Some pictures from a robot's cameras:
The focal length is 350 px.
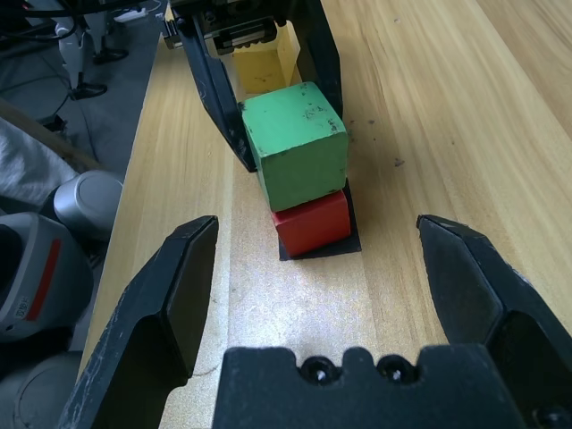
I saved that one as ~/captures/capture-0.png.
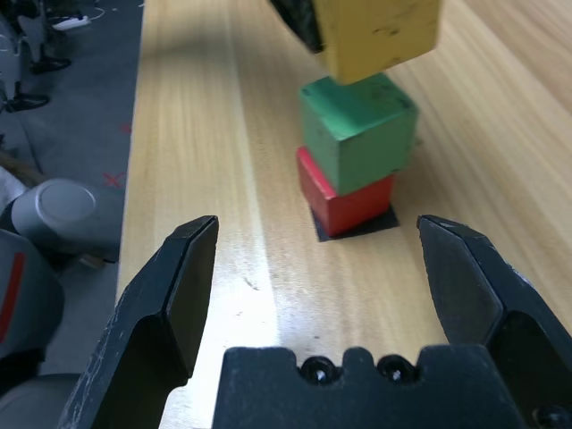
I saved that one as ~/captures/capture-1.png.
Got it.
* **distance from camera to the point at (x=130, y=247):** 22 centimeters.
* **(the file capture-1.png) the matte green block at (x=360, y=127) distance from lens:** 15 centimeters.
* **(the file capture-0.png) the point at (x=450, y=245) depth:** 10 centimeters.
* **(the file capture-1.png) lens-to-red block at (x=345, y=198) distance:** 18 centimeters.
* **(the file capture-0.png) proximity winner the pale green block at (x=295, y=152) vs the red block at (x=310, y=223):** The pale green block.
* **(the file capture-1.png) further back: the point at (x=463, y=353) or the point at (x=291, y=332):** The point at (x=291, y=332).
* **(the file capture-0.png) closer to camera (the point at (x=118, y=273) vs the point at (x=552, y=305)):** The point at (x=552, y=305).
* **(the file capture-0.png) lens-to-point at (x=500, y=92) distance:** 25 centimeters.
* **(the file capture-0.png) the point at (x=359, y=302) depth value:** 19 centimeters.
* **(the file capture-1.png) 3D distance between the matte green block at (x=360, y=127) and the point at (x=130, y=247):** 16 centimeters.
